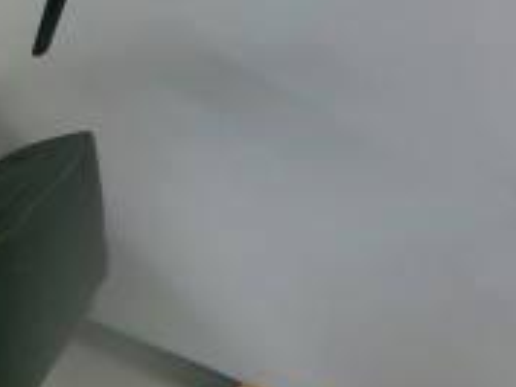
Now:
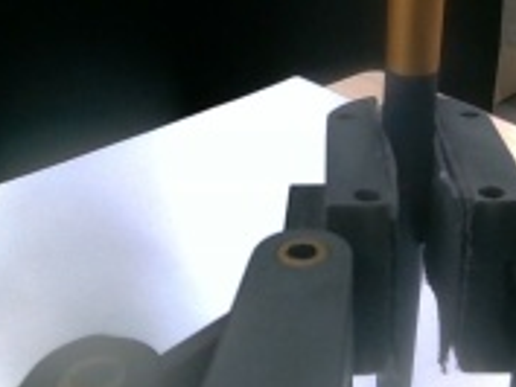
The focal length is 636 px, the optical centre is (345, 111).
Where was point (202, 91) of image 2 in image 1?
out of view
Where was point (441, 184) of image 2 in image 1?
on the gripper
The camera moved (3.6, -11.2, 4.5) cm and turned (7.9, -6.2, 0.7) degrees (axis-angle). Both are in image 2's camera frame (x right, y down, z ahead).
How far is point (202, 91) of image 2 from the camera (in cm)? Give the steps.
In image 1: out of view, so can't triangulate
Depth ≈ 142.0 cm
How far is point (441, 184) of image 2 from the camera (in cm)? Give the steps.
In image 1: it moves with the camera, so can't triangulate
Depth ≈ 8.6 cm
